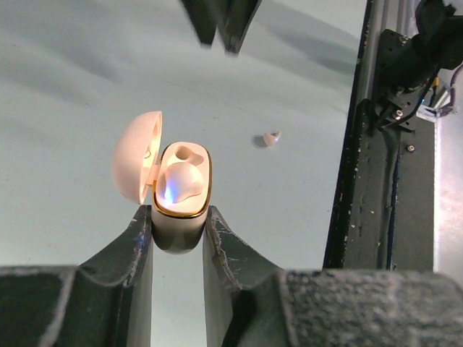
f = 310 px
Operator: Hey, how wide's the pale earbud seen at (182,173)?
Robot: 1.4 centimetres
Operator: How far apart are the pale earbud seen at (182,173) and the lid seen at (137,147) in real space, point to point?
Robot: 2.1 centimetres
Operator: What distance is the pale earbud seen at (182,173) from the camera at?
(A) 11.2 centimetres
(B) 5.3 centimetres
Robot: A
